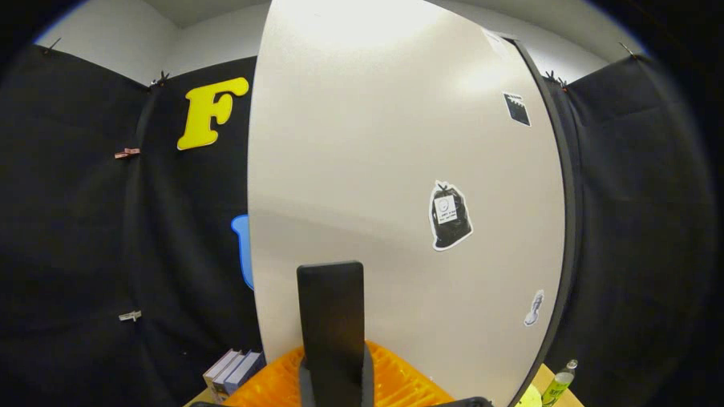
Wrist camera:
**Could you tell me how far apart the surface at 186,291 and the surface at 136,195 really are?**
approximately 427 millimetres

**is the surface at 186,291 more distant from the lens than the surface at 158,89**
no

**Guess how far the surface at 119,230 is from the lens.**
approximately 586 millimetres

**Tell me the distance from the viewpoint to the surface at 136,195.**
approximately 663 millimetres

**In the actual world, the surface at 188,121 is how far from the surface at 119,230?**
approximately 499 millimetres

